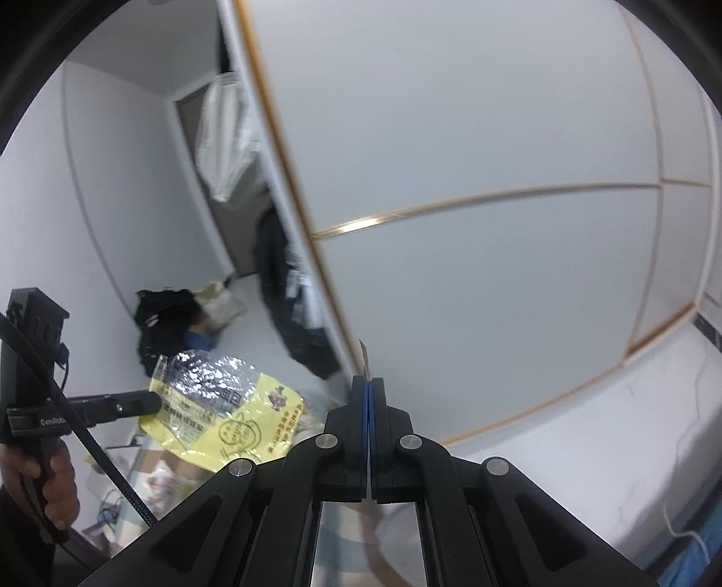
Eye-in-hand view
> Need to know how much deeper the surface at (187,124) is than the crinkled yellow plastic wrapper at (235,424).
1.517 meters.
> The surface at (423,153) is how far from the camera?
0.291 meters.
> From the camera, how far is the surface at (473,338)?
0.449 meters.
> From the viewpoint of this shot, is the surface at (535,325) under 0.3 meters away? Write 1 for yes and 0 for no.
0
